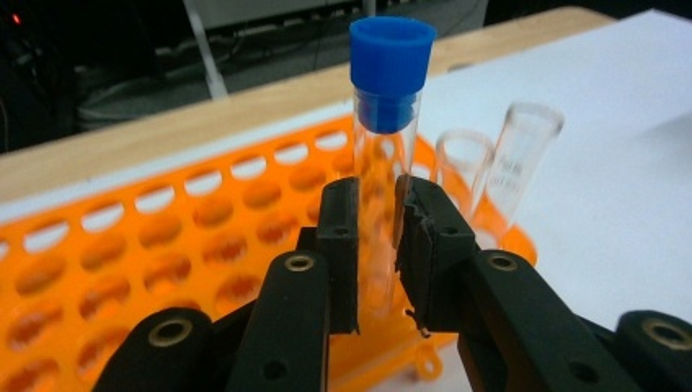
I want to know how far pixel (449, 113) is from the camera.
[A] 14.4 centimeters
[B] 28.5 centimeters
B
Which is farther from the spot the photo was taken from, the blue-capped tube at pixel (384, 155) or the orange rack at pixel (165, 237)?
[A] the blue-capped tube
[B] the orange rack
B
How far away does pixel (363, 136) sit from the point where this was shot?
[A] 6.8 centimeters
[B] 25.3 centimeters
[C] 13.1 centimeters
A
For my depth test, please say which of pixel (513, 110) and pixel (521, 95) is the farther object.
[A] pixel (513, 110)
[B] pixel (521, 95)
B
